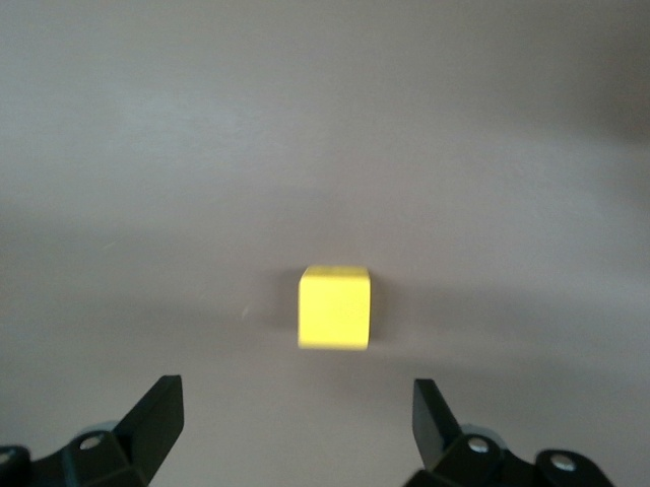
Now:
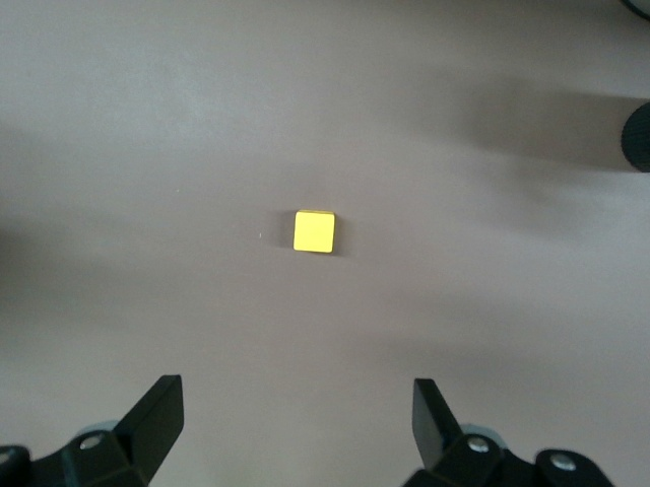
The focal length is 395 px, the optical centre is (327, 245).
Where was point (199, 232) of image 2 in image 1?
[146, 311]
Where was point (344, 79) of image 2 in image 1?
[374, 40]
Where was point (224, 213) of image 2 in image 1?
[185, 278]
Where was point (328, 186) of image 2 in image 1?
[355, 224]
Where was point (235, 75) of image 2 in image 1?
[189, 49]
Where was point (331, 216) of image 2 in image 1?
[364, 283]
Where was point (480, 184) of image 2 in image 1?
[626, 206]
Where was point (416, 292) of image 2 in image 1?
[517, 399]
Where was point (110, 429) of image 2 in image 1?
on the gripper
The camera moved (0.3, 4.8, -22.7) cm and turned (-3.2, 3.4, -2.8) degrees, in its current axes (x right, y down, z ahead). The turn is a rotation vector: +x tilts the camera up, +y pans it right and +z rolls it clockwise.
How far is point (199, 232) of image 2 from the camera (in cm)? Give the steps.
Same point in image 1: (146, 311)
Lens distortion: small
Corrected for the turn = (146, 311) rotated by (3.2, -3.4, 2.8) degrees = (116, 280)
Parallax in x = 116 - 199 = -83 px
Pixels from centre = 116 - 327 = -211 px
Depth = (focal length × move right - pixels from centre × move ahead) / parallax = (395 × 0.3 - (-211) × (-22.7)) / (-83) = (118.5 - 4789.7) / (-83) = -4671.2 / (-83) = 56.3 cm
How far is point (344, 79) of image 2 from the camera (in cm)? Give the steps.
Same point in image 1: (374, 40)
Lens distortion: small
Corrected for the turn = (374, 40) rotated by (3.2, -3.4, 2.8) degrees = (362, 15)
Parallax in y = 15 - 79 = -64 px
Pixels from centre = 15 - 245 = -230 px
Depth = (focal length × move down - pixels from centre × move ahead) / parallax = (395 × 4.8 - (-230) × (-22.7)) / (-64) = (1896 - 5221) / (-64) = -3325 / (-64) = 52.0 cm
